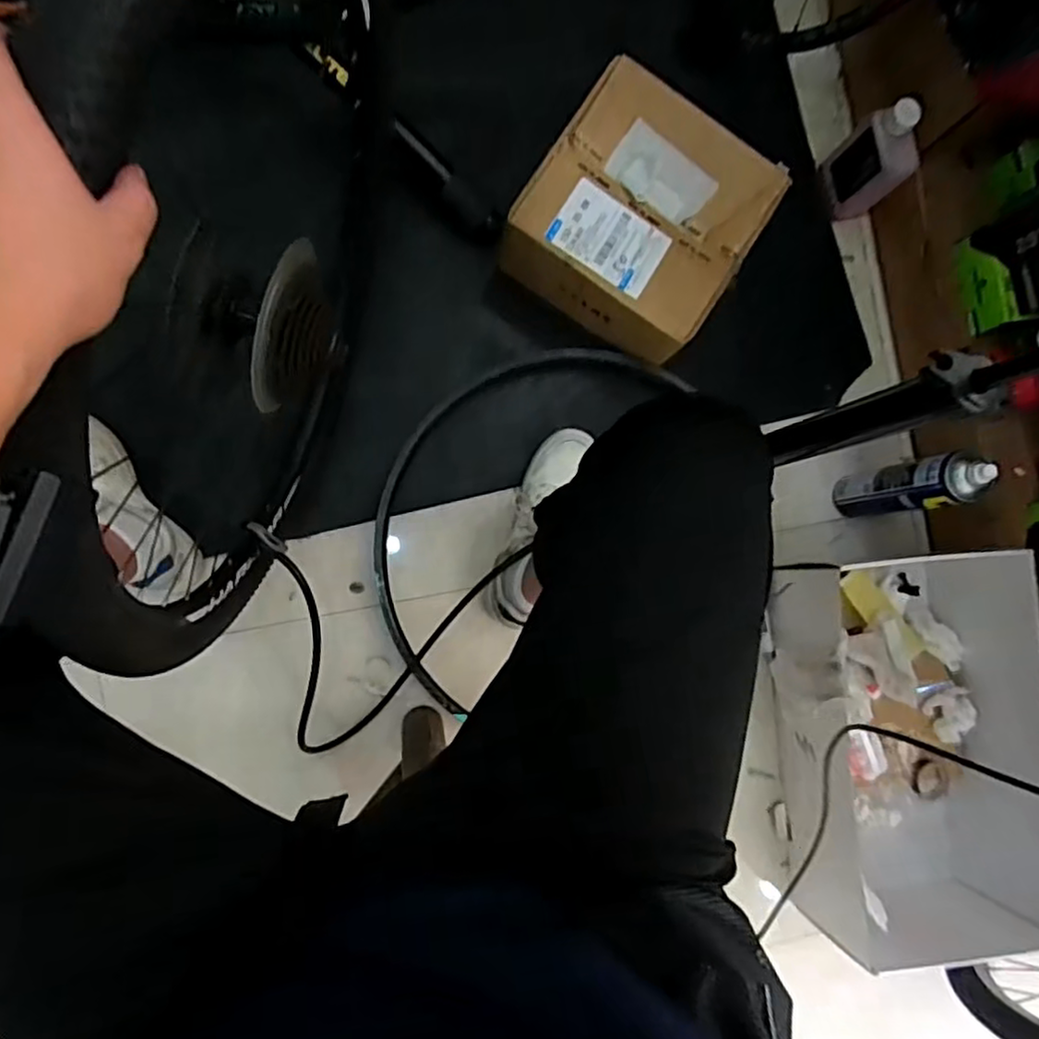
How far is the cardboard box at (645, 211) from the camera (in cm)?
88.0
